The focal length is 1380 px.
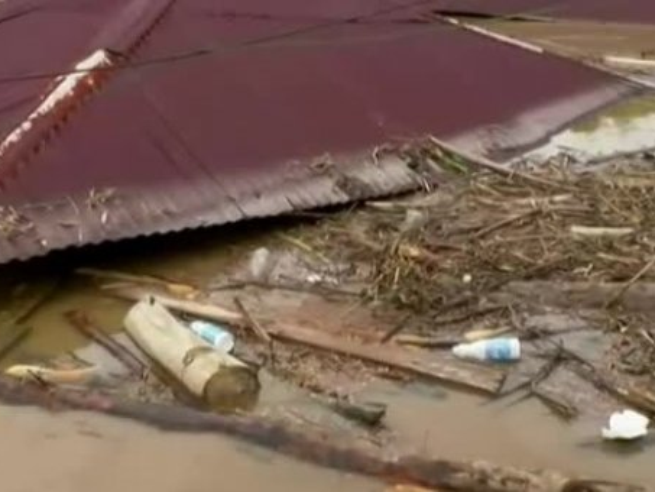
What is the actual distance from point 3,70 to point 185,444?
3.58 m

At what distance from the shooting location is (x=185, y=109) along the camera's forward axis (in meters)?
7.49

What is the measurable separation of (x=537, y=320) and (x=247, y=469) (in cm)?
161

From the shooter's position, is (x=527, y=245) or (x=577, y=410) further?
(x=527, y=245)

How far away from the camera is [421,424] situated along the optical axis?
5.12 meters

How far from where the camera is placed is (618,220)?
661 cm

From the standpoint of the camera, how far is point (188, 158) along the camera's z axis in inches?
280

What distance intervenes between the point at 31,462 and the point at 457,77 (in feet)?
14.7

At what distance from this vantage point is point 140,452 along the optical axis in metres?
4.98

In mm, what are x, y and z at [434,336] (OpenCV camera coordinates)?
(445, 376, 5729)

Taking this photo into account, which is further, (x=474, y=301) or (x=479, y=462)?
(x=474, y=301)

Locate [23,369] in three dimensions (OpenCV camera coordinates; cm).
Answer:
(-124, 50, 562)

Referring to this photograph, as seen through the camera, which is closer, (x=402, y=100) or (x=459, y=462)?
(x=459, y=462)

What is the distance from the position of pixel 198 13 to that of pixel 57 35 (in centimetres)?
97

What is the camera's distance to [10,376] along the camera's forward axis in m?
5.55

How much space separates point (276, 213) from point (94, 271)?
96 centimetres

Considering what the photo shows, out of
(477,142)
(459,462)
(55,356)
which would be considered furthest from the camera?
(477,142)

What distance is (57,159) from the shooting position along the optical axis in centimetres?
682

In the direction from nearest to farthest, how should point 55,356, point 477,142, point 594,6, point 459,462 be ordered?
point 459,462
point 55,356
point 477,142
point 594,6

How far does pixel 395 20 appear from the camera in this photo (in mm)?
9569

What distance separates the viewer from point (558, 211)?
22.2 feet

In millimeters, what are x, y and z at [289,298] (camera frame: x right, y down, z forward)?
(-170, 238, 6223)

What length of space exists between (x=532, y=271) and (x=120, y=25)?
11.1 feet
